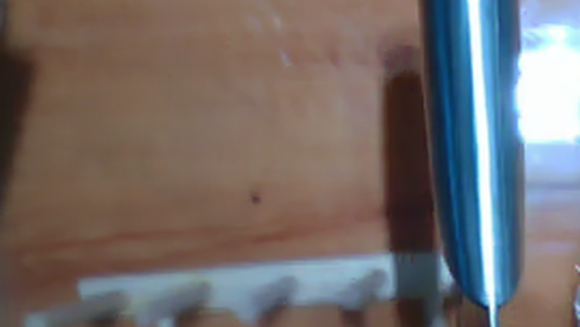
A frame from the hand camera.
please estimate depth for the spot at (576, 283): 45.3cm
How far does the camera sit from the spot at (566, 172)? 45.7cm
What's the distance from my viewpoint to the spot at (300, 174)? 48.0cm
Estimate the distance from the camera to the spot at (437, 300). 46.5cm
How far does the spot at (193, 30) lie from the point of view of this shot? 49.3cm
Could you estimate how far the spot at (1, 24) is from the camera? 50.4cm
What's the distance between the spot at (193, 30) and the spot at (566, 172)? 19.7cm
